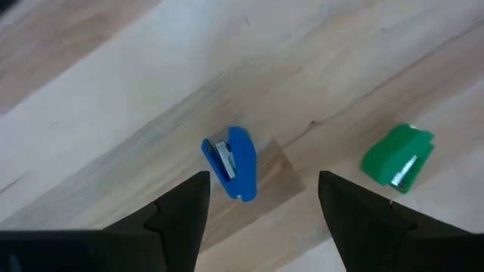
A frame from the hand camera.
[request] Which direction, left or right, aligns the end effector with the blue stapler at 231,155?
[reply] Should be left.
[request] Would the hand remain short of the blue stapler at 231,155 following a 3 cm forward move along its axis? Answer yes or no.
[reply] No
